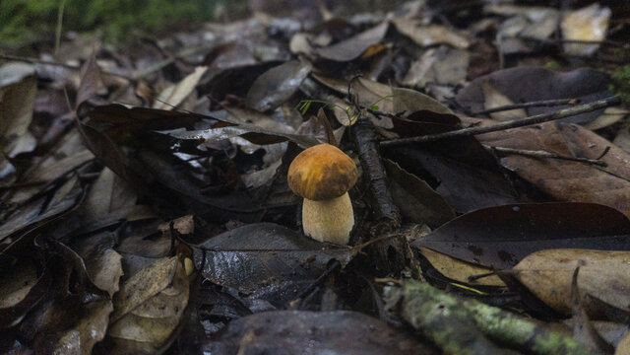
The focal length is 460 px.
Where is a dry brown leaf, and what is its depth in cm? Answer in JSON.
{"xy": [460, 269], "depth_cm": 24.8}
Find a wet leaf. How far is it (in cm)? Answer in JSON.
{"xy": [538, 90], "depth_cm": 36.4}
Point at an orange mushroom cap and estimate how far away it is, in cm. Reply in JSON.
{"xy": [322, 173], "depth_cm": 25.1}
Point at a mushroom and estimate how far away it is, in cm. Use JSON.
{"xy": [325, 191], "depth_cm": 25.3}
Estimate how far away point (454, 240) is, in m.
0.254
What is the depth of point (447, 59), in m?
0.453
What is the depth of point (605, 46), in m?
0.412
